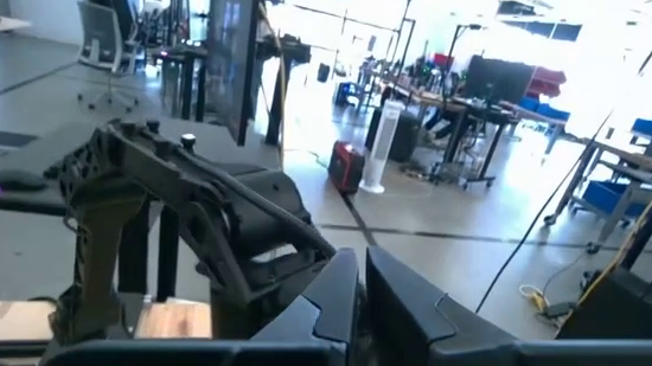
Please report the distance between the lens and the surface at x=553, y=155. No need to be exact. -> 5.4 m
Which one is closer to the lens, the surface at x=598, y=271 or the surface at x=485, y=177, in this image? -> the surface at x=598, y=271
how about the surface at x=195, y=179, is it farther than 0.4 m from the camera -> no
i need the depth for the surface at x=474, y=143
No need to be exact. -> 5.3 m
